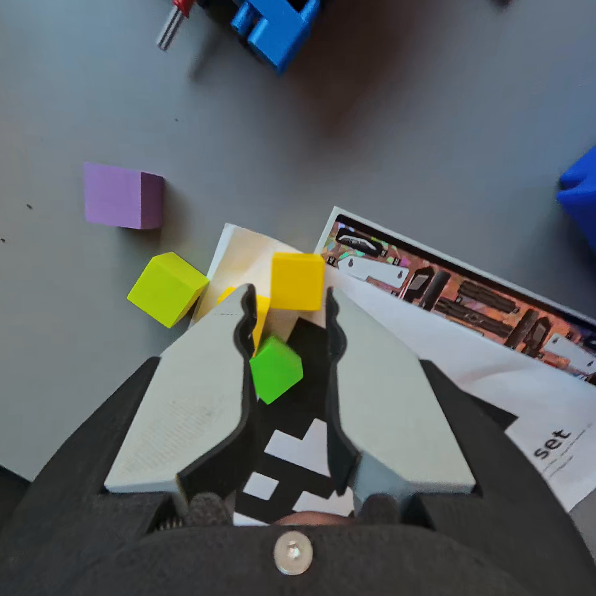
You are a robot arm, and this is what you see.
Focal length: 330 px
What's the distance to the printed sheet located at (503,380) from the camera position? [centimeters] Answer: 20 cm.
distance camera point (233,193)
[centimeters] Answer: 18 cm.
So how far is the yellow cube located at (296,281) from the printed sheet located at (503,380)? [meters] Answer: 0.15 m.
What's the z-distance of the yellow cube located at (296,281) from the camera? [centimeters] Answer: 14 cm.
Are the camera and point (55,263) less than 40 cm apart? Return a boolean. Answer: True
